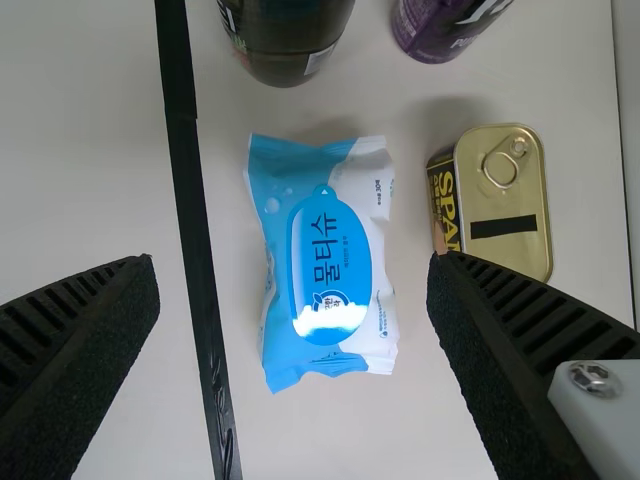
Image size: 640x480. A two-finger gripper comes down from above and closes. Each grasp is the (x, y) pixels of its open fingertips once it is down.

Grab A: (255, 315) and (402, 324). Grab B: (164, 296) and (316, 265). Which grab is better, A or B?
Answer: A

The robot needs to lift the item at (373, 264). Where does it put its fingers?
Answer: [[252, 266], [393, 258]]

